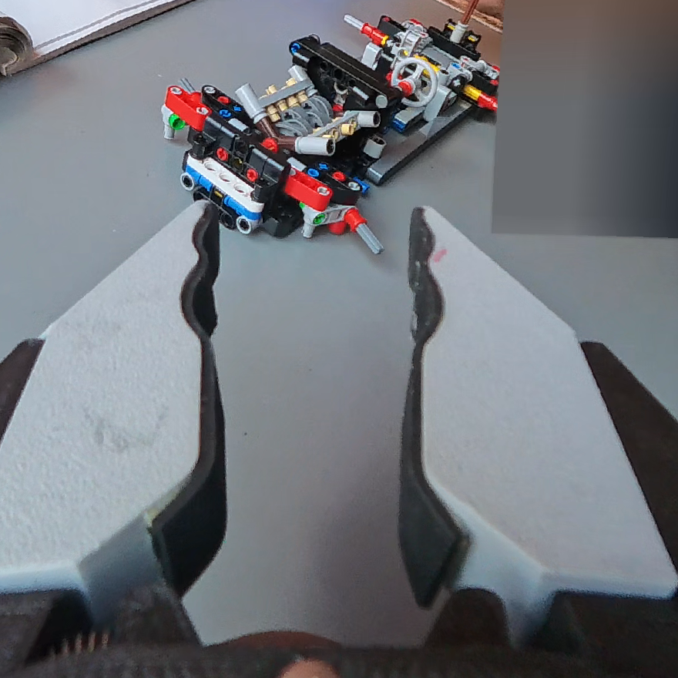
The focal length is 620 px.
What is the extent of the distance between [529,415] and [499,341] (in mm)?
14

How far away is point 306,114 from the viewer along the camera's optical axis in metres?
0.27

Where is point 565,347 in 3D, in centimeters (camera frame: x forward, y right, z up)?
(9.3, 3.3, 0.0)

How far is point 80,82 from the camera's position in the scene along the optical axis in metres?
0.28

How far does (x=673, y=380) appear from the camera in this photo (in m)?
0.28

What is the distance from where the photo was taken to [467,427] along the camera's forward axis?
8.1 cm

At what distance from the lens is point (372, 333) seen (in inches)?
9.57

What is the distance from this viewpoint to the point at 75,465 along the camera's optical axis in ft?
0.25

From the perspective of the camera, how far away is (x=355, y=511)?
0.20 m

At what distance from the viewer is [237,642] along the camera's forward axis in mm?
164

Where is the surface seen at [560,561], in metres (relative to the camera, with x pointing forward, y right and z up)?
(0.068, 0.023, -0.022)

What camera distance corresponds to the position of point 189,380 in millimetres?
86

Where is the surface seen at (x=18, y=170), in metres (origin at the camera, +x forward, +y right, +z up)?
(0.234, -0.127, 0.068)
